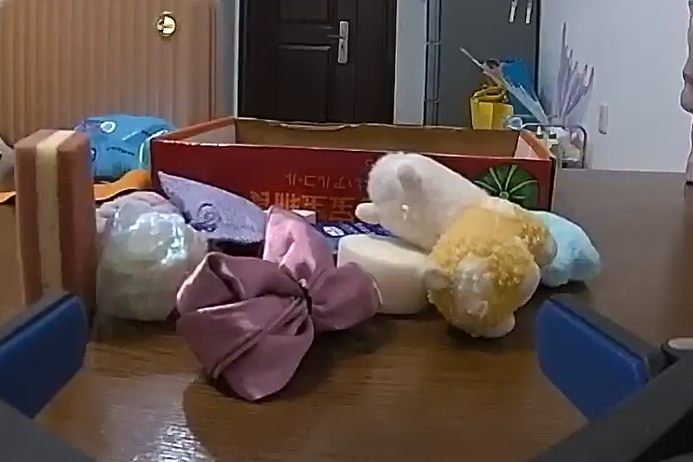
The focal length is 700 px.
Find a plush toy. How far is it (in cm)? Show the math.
Position in the image: (485, 264)
Endpoints: (439, 237), (532, 293)
Size in pixels = sqrt((532 - 439)^2 + (293 - 237)^2) = 109 px
True size: about 5.6 cm
Depth = focal length * true size / size in pixels = 700 * 5.6 / 109 = 36.0 cm
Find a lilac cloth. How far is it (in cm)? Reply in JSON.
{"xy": [252, 316], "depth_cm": 28.3}
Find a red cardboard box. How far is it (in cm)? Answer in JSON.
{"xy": [283, 164], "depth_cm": 54.2}
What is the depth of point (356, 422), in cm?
26.1
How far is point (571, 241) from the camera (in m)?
0.426
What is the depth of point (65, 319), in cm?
11.8
